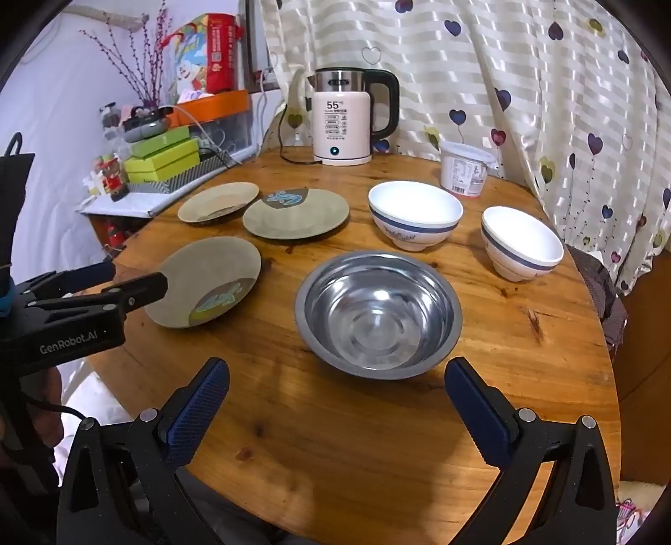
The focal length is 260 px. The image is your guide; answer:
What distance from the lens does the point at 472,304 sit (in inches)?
9.44

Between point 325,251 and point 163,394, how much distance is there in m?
0.236

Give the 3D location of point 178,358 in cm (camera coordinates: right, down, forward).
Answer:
(-14.6, 6.9, 20.1)

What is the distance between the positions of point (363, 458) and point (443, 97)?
76.4 cm

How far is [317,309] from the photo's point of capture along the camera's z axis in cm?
21.0

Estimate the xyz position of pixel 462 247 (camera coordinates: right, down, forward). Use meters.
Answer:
(0.170, -0.049, 0.311)

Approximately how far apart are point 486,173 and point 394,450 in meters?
0.480

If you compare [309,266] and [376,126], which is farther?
[376,126]

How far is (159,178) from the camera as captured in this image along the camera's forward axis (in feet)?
1.657

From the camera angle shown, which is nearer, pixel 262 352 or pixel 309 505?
pixel 309 505

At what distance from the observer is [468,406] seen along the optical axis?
7.9 cm

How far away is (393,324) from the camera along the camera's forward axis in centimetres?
22.4

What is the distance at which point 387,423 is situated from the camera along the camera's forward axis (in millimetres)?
162

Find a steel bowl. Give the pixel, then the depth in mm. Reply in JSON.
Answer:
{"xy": [378, 315], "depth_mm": 233}

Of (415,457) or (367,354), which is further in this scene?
(367,354)

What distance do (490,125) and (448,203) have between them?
479mm

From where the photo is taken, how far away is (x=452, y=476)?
12.7 cm

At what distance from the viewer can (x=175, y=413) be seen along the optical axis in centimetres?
6.3
